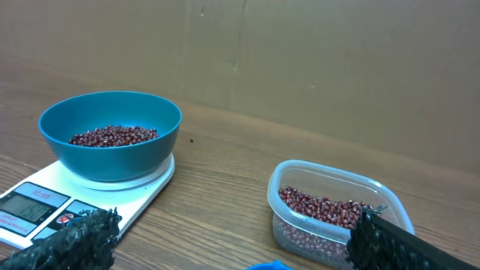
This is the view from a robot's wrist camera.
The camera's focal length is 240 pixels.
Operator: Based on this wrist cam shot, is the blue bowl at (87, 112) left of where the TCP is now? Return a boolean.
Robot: true
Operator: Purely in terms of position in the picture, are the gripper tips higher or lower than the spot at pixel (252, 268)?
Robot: In the picture, the gripper tips appear higher than the spot at pixel (252, 268).
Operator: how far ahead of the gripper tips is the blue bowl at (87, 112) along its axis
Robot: The forward distance from the fingertips along the approach axis to the blue bowl at (87, 112) is 26.7 centimetres.
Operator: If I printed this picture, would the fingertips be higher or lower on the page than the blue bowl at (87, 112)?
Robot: In the picture, the fingertips appear lower than the blue bowl at (87, 112).
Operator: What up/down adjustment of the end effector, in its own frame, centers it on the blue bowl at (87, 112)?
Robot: The TCP, moving up or down in the gripper's own frame to center on the blue bowl at (87, 112), needs to go 4.9 centimetres down.
